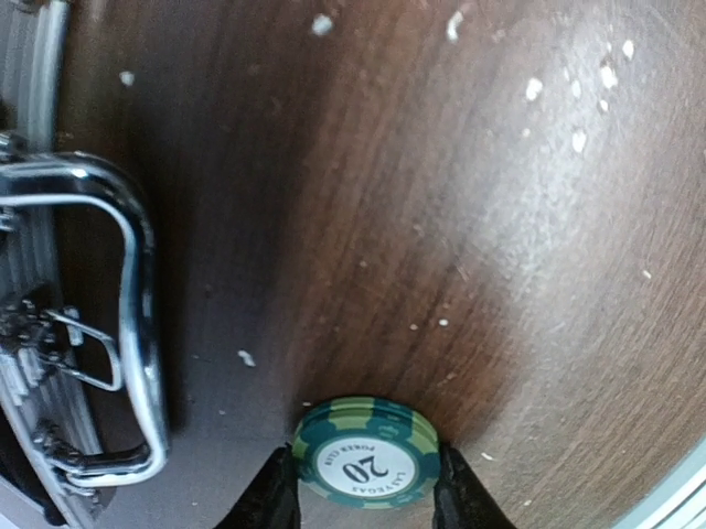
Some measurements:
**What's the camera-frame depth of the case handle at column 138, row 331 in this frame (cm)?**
About 7.7cm.

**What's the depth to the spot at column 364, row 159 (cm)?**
It's roughly 6.6cm from the lens.

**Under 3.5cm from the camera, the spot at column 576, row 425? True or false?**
false

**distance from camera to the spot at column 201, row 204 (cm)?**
Roughly 7.3cm from the viewpoint.

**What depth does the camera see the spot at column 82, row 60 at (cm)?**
It's about 6.1cm away.

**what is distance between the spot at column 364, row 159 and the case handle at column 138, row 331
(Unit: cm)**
I'd say 6.5cm.

